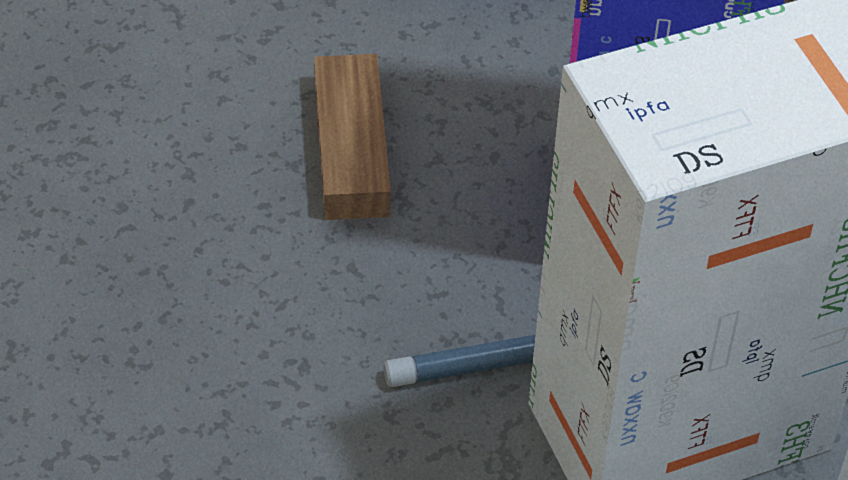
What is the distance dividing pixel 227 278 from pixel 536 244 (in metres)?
0.12

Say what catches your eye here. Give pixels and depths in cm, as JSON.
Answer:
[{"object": "block", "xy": [352, 137], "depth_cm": 84.4}]

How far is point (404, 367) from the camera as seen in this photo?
780 millimetres

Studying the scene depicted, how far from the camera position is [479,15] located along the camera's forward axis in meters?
0.91

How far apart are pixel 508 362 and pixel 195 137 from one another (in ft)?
0.56

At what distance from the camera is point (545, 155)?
861mm

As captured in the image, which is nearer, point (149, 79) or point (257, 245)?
point (257, 245)

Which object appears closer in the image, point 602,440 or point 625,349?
point 625,349

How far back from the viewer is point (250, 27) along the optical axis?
90.4cm

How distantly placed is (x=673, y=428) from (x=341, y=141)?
0.20 meters

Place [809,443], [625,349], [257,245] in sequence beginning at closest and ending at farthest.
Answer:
[625,349]
[809,443]
[257,245]

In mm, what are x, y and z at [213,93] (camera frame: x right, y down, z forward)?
(-88, -61, 879)

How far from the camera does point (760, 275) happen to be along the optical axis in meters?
0.66

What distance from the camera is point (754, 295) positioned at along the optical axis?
0.67m

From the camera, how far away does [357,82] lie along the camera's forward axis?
33.98 inches

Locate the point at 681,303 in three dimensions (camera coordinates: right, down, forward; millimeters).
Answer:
(80, 20, 657)

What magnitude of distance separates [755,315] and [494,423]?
0.439 feet

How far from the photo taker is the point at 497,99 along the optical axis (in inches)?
34.64
